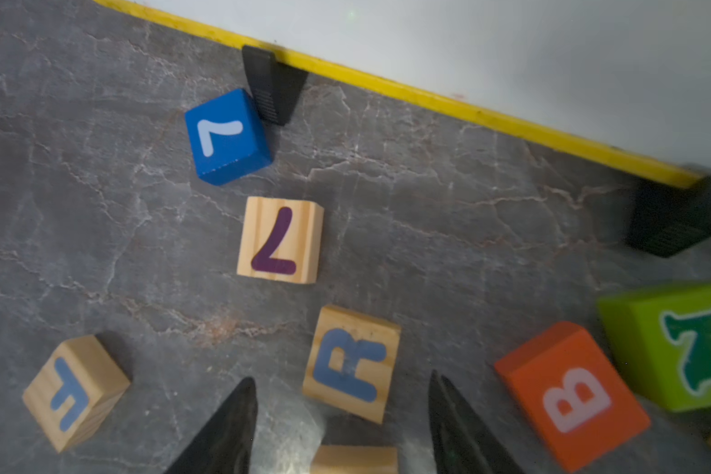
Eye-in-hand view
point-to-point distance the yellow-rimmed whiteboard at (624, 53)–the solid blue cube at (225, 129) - 0.132 m
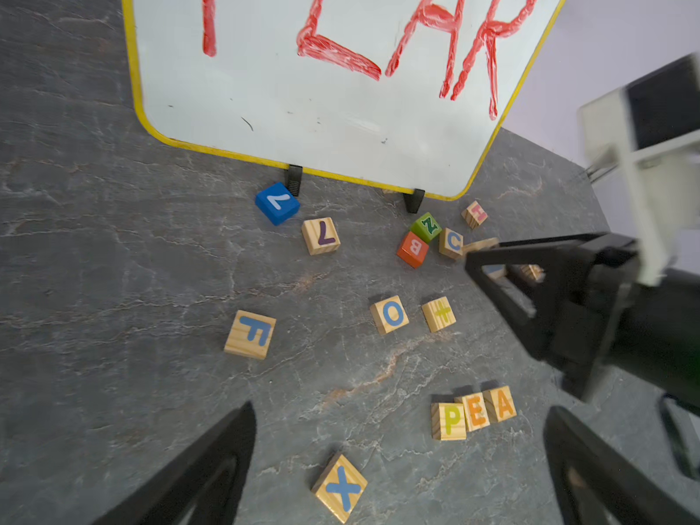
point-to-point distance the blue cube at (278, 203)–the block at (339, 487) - 0.235 m
